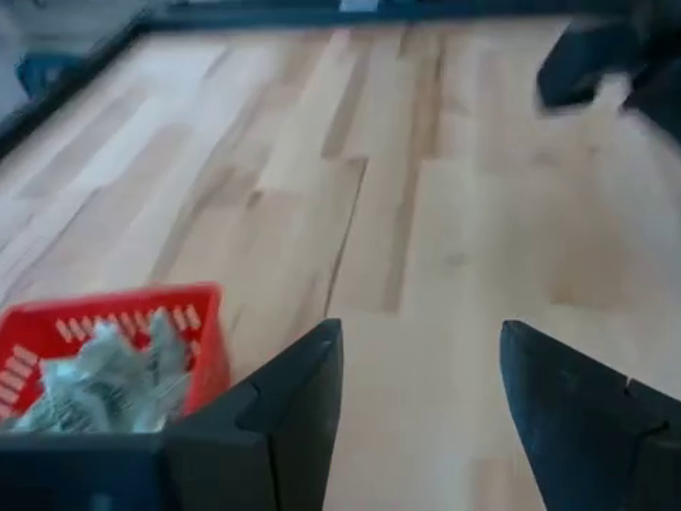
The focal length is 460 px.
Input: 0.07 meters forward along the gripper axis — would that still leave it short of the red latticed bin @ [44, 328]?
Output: yes
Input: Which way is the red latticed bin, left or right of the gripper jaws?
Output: left
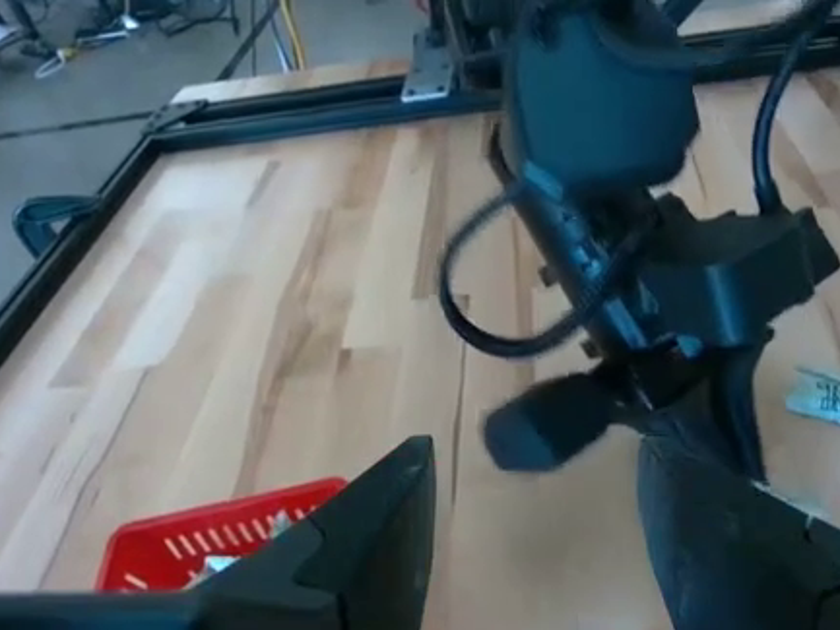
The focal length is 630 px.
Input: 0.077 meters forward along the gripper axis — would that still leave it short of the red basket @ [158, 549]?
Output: yes
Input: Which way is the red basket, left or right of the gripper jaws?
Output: left
